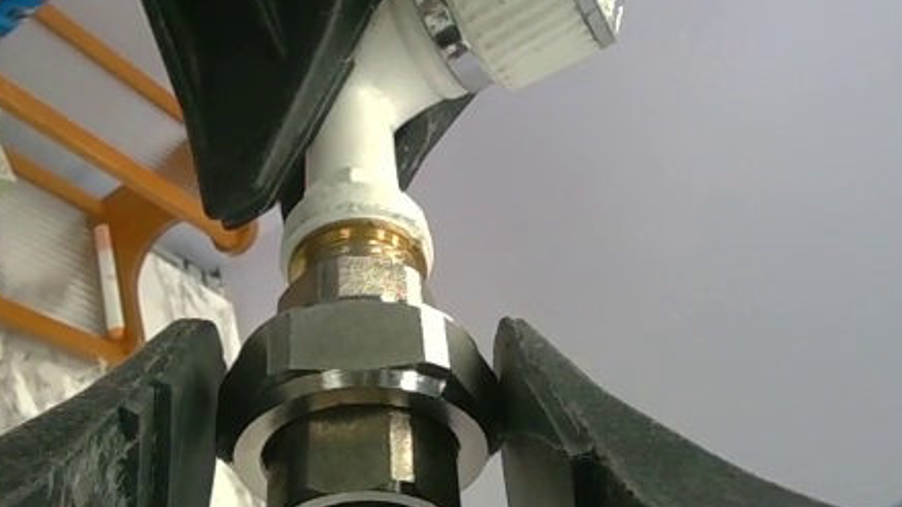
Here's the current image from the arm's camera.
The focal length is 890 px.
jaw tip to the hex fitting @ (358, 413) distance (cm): 3
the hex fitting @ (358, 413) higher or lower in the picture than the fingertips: lower
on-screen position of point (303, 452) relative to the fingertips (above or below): below
